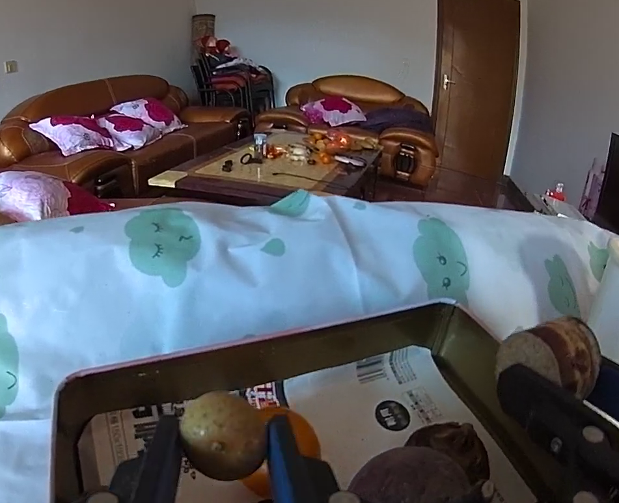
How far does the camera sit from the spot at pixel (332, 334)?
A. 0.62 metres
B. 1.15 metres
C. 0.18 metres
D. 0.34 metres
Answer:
C
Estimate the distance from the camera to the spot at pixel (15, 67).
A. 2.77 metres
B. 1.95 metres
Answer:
B
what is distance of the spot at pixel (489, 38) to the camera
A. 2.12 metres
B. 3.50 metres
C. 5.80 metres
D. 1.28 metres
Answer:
B
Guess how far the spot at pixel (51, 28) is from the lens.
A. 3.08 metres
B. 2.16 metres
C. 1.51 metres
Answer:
B
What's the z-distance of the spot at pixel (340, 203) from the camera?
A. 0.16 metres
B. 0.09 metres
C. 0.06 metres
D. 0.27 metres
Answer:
D
